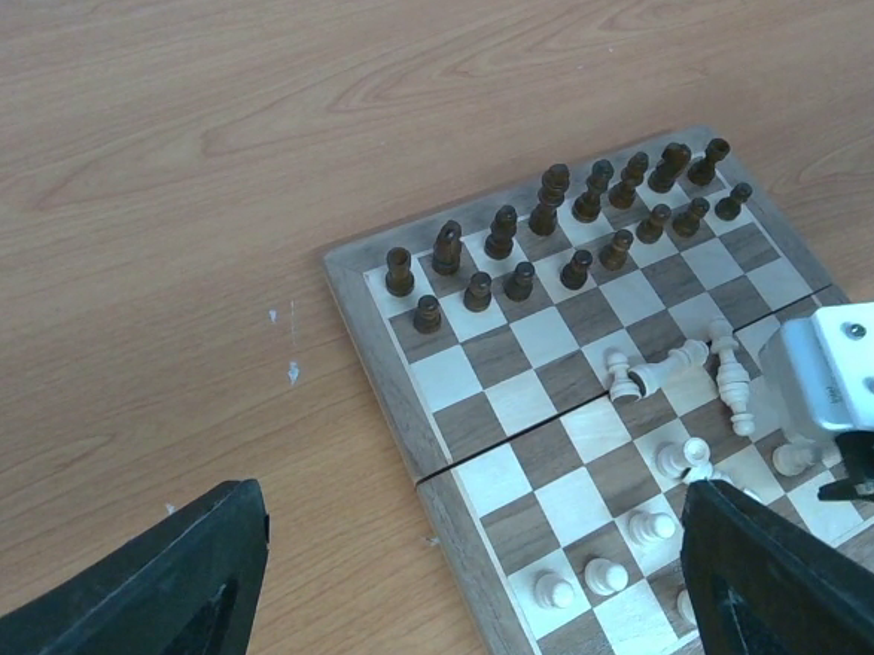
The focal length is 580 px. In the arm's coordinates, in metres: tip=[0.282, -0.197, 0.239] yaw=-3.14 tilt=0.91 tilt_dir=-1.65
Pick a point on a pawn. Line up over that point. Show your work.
Pawn: at (730, 207)
Spot straight below the gripper: (428, 573)
Gap right in the image ≈ 0.182 m
Gap up in the image ≈ 0.214 m
Image right, in the arm's axes = (cos(yaw), sin(yaw)) = (cos(-3.14), sin(-3.14)) = (-1.000, -0.002)
Image up, in the arm's axes = (-sin(yaw), cos(yaw)) = (0.002, -1.000)
Move = gap right × image right + gap up × image up = 0.182 × (-1.000, -0.002) + 0.214 × (0.002, -1.000) = (-0.182, -0.214) m
Target = tip + move = (0.282, -0.197) + (-0.182, -0.214) = (0.100, -0.411) m
Length of the move = √((-0.182)² + (-0.214)²) = 0.281 m
Lined up before the move (within 0.02 m)? 0.281 ≥ 0.02, so no
